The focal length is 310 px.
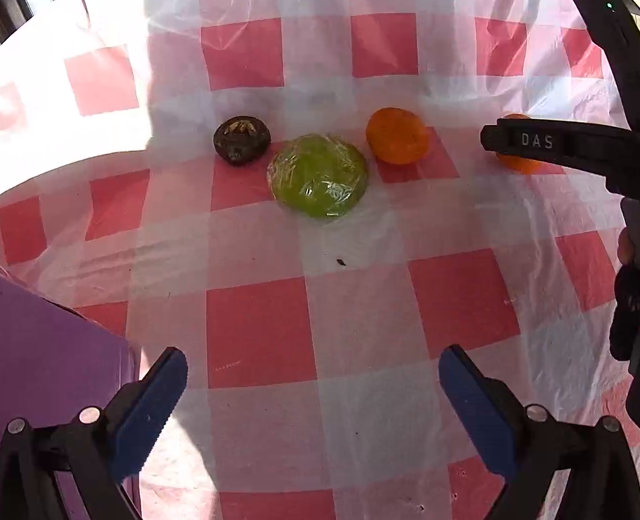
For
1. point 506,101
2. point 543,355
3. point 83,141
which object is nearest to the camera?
point 543,355

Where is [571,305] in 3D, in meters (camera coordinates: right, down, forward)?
(0.158, 0.028, 0.145)

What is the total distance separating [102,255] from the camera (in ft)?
0.60

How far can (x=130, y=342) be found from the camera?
15.4 centimetres

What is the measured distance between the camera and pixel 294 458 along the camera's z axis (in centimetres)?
12.4

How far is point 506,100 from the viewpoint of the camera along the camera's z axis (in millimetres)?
218

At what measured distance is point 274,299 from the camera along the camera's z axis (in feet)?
0.53

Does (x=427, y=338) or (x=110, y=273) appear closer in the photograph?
(x=427, y=338)

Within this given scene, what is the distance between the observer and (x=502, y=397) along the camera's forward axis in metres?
0.07

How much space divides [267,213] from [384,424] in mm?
137

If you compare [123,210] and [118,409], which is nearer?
[118,409]

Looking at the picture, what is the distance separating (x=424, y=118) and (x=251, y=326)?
20.1cm

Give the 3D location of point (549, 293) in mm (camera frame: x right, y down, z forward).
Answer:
(141, 20, 150)

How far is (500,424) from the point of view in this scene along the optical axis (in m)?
0.07

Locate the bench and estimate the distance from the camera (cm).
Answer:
(365,315), 15.4 cm

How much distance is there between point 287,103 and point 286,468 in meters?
0.24

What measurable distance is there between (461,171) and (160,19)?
0.770 ft

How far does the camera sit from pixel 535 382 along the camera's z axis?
0.423 ft
